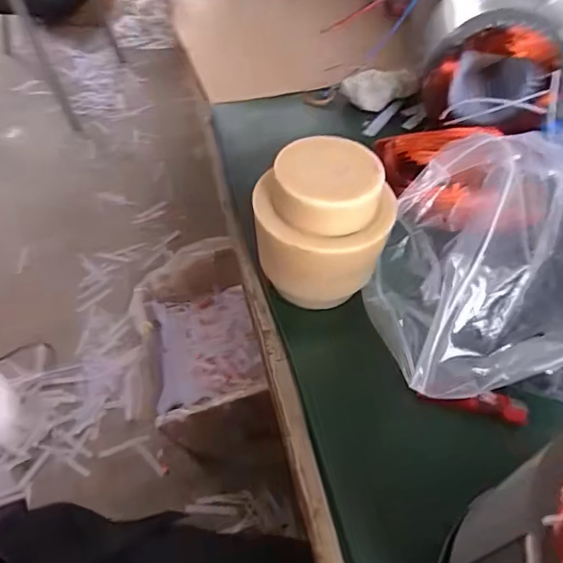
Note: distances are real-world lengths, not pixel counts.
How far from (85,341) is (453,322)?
4.166 ft

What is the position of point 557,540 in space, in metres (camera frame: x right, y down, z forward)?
(0.108, 0.102, 0.197)

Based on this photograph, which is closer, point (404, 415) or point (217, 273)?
point (404, 415)

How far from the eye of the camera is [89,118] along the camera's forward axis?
215.2 centimetres

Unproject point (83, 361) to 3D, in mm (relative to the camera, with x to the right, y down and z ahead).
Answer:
(-528, 213, 1339)

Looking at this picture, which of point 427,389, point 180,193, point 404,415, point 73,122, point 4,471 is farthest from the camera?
point 73,122

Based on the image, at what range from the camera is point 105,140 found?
205.7 centimetres

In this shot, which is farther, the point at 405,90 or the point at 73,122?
the point at 73,122

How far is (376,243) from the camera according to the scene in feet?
1.27

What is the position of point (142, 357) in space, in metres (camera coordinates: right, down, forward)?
(-0.364, 0.201, 1.316)

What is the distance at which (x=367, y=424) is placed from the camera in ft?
1.57

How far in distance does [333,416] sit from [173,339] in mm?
746

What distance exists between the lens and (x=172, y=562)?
1.517 feet

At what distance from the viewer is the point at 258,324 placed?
44.7 cm

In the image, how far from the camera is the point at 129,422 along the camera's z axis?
4.000ft

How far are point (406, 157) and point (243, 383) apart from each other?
2.204 feet

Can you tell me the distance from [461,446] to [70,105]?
2.23 metres

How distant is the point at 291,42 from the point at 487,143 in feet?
1.80

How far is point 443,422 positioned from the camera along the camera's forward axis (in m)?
0.45

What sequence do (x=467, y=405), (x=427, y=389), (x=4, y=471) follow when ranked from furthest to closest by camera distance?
1. (x=4, y=471)
2. (x=467, y=405)
3. (x=427, y=389)

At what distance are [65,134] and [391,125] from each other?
5.980ft

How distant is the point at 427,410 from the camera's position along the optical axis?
461 mm

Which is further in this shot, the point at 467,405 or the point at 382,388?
the point at 382,388
